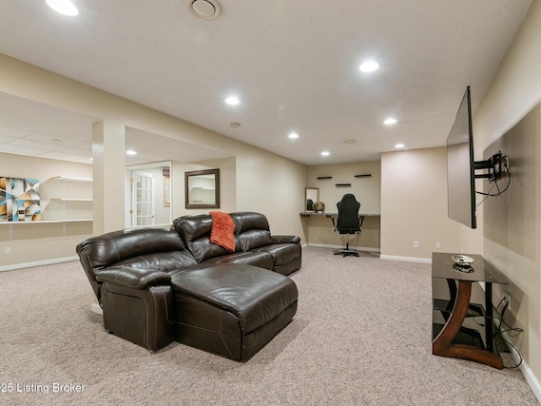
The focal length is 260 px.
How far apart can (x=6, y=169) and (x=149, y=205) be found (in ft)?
8.82

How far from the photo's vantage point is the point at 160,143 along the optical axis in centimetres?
390

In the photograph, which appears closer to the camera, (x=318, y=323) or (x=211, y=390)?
(x=211, y=390)

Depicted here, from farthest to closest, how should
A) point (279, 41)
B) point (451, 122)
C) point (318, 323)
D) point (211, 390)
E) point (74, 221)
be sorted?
point (74, 221)
point (451, 122)
point (318, 323)
point (279, 41)
point (211, 390)

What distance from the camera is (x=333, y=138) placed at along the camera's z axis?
448cm

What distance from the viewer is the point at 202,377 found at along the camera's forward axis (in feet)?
5.66

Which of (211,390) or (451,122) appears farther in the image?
(451,122)

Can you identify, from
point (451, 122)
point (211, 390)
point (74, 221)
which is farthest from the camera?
point (74, 221)

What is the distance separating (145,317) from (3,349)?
3.91ft

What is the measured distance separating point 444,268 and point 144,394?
7.68ft

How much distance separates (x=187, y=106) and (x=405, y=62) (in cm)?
246

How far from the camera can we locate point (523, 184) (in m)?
1.64

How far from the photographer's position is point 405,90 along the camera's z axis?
263 cm

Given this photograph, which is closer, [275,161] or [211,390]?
[211,390]

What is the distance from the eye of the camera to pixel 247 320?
1.86 meters

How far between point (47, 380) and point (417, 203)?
571 cm

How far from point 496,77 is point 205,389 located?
136 inches

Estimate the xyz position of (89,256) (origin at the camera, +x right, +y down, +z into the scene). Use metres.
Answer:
(-1.65, 0.49, 2.44)

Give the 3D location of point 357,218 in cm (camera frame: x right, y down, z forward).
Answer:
(197, 34, 564)

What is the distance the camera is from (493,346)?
6.01ft

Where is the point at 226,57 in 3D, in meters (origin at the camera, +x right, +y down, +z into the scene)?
(-0.35, -1.20, 2.14)

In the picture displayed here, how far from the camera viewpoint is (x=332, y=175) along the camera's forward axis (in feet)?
23.3

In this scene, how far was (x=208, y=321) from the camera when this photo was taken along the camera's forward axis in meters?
1.98
